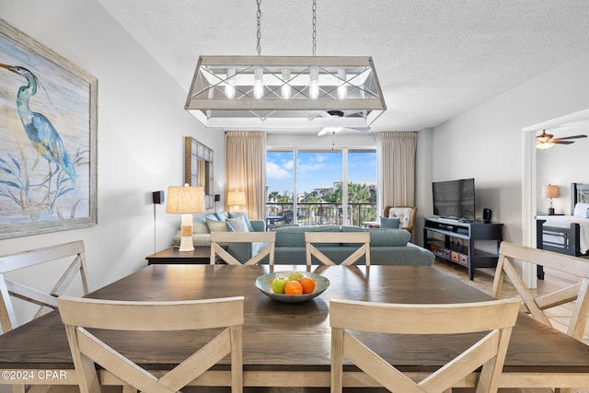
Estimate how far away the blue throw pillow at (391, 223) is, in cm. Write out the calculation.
Endpoints: (379, 222), (400, 223)
Actual size ~ 38.9 cm
Apparent size = sqrt((400 - 379)**2 + (223 - 222)**2) = 21 px
Focal length ~ 290 px
Distance = focal length * actual size / apparent size = 290 * 38.9 / 21 = 537.2 cm
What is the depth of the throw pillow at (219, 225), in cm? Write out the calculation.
Endpoints: (206, 225), (227, 224)
Actual size ~ 24.5 cm
Apparent size = sqrt((227 - 206)**2 + (225 - 224)**2) = 21 px
Distance = focal length * actual size / apparent size = 290 * 24.5 / 21 = 338.3 cm
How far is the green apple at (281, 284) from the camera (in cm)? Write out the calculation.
Endpoints: (280, 275), (280, 294)
Actual size ~ 7.9 cm
Apparent size = 294 - 275 = 19 px
Distance = focal length * actual size / apparent size = 290 * 7.9 / 19 = 120.6 cm
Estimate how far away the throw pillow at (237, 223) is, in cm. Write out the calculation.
Endpoints: (226, 223), (246, 223)
Actual size ~ 26.9 cm
Apparent size = 246 - 226 = 20 px
Distance = focal length * actual size / apparent size = 290 * 26.9 / 20 = 390.1 cm
